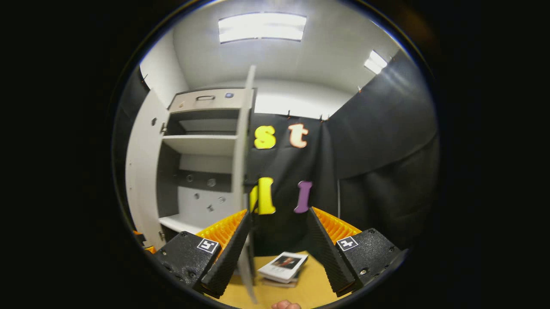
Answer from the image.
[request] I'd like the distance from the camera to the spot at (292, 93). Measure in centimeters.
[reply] 116.0 cm.
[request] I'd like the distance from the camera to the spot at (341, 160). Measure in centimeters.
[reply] 89.7 cm.
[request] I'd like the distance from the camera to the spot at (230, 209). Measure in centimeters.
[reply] 69.0 cm.
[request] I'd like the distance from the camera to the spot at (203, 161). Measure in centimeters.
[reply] 70.7 cm.
